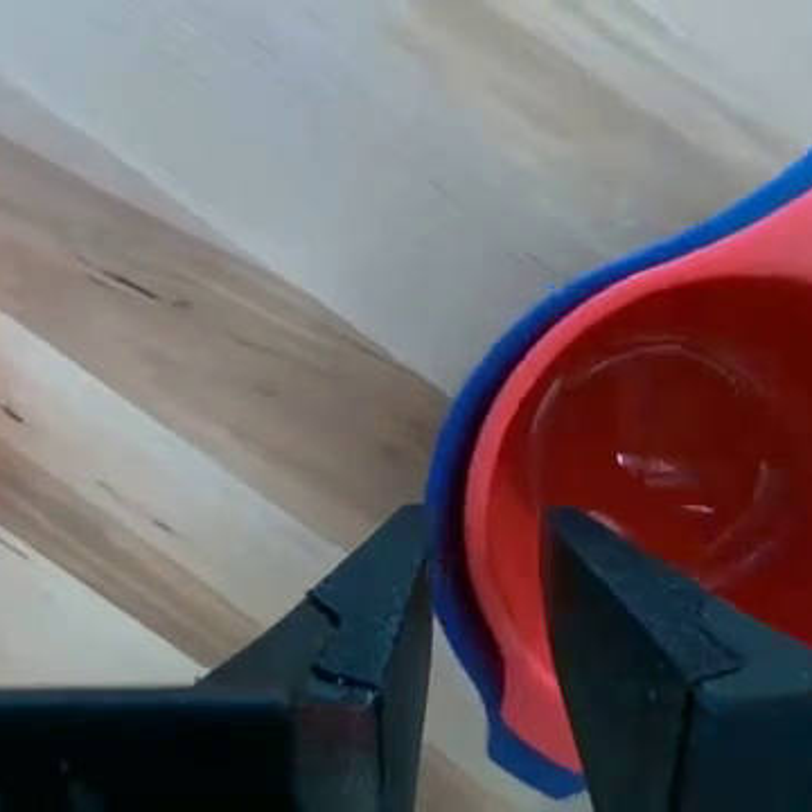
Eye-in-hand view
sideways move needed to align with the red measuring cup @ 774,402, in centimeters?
right by 5.9

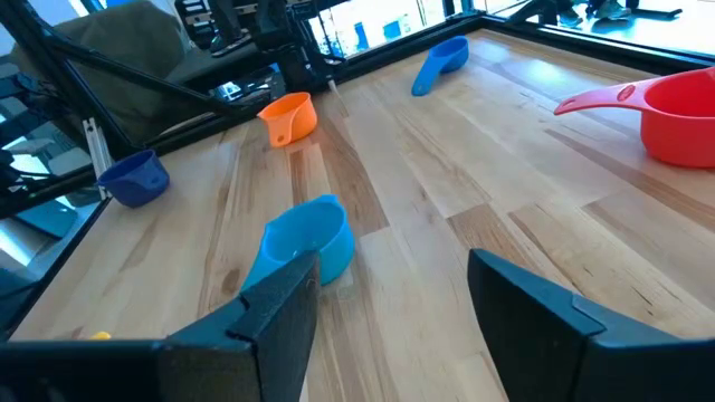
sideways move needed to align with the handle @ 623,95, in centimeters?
right by 19.4

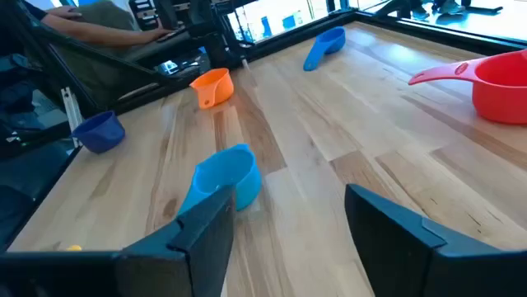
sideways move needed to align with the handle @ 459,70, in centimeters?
right by 19.4

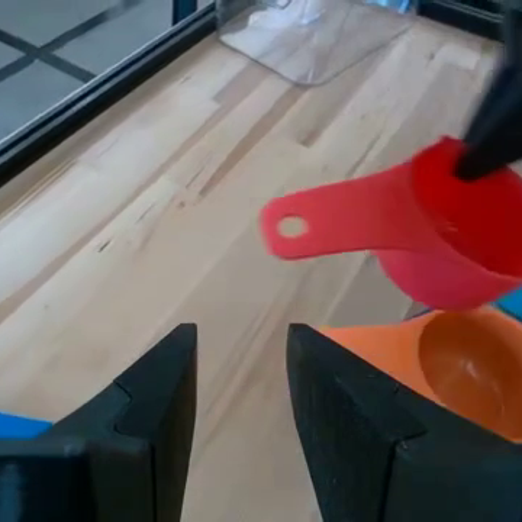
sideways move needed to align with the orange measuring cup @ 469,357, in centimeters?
right by 15.0

